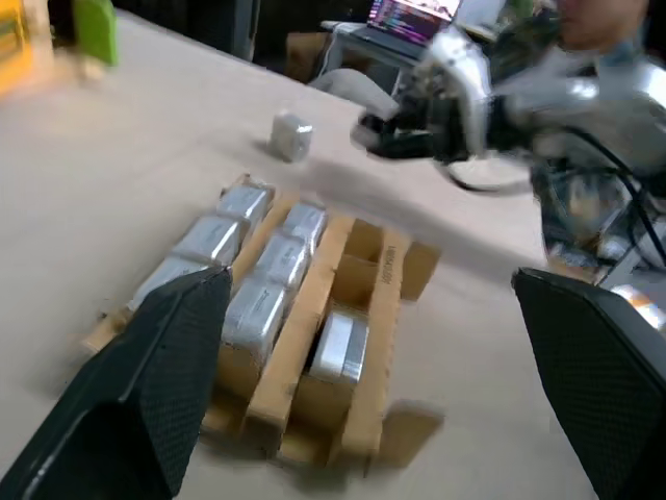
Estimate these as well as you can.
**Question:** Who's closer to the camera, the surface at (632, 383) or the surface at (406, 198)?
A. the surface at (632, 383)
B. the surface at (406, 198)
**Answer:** A. the surface at (632, 383)

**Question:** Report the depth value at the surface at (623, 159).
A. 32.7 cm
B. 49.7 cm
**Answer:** A. 32.7 cm

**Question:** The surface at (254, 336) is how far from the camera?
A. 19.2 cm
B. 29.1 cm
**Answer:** A. 19.2 cm

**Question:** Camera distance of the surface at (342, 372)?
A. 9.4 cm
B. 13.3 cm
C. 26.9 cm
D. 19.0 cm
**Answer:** D. 19.0 cm

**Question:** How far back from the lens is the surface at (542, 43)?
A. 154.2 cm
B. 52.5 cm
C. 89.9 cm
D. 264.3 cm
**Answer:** C. 89.9 cm

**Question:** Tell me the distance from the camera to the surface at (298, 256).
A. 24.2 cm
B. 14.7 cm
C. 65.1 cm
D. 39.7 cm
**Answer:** A. 24.2 cm

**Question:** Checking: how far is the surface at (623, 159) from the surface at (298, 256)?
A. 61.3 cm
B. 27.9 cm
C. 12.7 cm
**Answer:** B. 27.9 cm

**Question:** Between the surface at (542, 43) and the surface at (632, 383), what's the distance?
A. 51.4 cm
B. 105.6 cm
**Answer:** B. 105.6 cm

